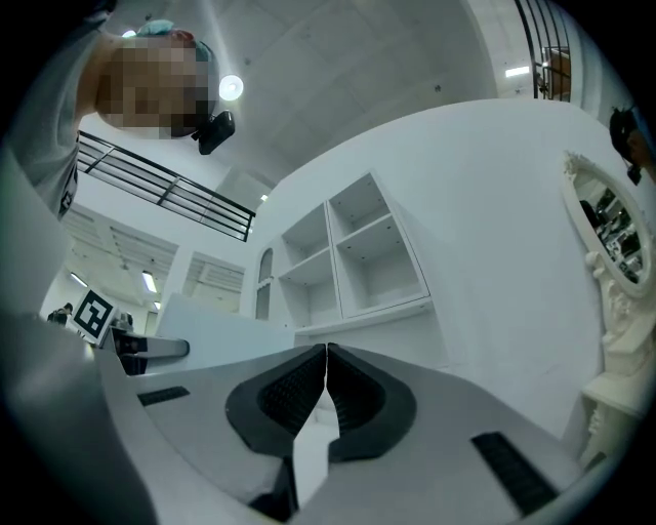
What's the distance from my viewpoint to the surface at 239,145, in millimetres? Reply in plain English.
The surface at 239,145 appears at a camera distance of 3156mm.
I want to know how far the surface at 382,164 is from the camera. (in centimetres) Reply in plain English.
The range from the camera to the surface at 382,164 is 99cm.
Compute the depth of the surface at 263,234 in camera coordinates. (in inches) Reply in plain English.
The camera is separated from the surface at 263,234 by 79in.
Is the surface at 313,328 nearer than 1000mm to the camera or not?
Yes.
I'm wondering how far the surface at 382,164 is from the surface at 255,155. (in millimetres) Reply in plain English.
The direct distance between the surface at 255,155 and the surface at 382,164 works out to 4140mm.
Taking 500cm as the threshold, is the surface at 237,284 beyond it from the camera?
No.
